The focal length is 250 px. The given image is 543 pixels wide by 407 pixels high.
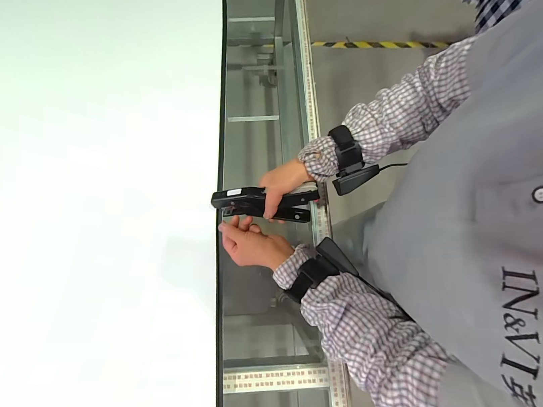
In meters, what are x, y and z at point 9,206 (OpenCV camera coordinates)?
(-1.339, 0.016, 1.267)

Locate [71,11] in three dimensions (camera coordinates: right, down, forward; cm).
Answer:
(-75.0, -72.1, 93.1)

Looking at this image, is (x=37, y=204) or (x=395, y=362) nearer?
(x=395, y=362)

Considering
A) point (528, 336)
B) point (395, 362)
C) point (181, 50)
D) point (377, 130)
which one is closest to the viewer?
point (528, 336)

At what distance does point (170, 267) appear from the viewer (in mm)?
401

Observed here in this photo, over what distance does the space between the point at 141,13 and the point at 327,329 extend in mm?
1322

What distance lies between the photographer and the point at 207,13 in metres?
1.092

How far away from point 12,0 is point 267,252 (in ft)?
4.166

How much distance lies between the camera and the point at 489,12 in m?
1.053

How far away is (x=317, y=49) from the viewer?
5.169 ft

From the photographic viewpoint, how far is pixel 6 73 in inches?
39.92

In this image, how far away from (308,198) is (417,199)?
156 millimetres

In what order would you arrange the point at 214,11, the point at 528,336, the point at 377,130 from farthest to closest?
1. the point at 214,11
2. the point at 377,130
3. the point at 528,336

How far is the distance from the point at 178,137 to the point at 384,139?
1.235m

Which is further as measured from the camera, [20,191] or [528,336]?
[20,191]

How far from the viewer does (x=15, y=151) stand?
121.3 cm

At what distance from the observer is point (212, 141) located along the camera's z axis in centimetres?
149.7

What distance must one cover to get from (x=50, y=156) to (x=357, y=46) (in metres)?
1.859

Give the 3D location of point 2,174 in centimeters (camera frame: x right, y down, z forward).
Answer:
(-133.8, -14.4, 123.3)

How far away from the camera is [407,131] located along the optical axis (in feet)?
1.124

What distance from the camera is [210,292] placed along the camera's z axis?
1.329ft

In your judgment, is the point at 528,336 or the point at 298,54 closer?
the point at 528,336

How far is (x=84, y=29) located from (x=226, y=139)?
700 millimetres
